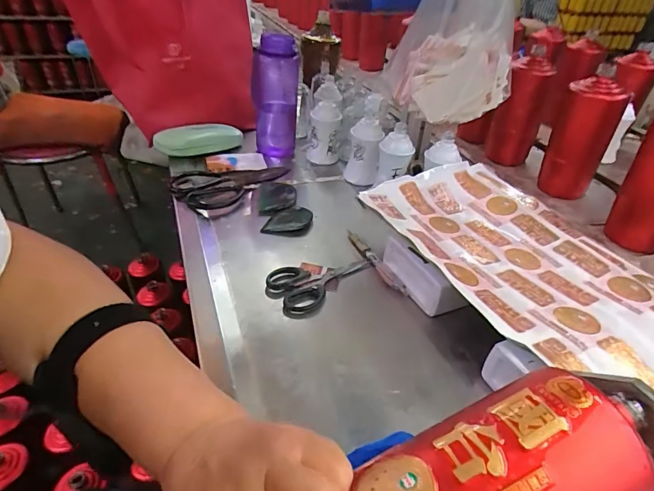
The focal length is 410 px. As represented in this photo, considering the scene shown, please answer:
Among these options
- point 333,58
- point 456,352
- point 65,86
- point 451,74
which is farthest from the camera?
point 65,86

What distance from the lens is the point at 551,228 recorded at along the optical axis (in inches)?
19.99

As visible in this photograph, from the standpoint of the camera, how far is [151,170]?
77.09 inches

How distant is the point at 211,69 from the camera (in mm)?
715

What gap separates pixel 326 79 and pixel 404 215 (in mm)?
406

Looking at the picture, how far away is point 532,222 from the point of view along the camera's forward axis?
521 mm

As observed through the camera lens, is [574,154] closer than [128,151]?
Yes

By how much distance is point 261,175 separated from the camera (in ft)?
2.22

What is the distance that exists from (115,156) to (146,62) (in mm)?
1074

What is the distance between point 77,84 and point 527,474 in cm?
266.0

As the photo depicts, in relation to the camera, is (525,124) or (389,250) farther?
(525,124)

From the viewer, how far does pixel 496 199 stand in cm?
56.2

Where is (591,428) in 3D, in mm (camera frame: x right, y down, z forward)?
(131, 90, 196)

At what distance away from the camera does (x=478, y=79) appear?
0.56m

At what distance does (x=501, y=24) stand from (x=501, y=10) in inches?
0.66

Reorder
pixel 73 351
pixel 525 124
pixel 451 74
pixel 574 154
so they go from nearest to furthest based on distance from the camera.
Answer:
pixel 73 351 < pixel 451 74 < pixel 574 154 < pixel 525 124

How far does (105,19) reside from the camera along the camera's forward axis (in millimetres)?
634

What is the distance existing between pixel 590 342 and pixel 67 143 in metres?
1.45

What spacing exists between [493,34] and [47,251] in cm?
54.2

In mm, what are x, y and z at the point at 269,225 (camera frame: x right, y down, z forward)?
(-77, -28, 569)

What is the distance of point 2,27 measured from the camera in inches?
84.65

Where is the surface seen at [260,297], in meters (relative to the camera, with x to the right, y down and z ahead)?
(-0.073, 0.058, 0.459)
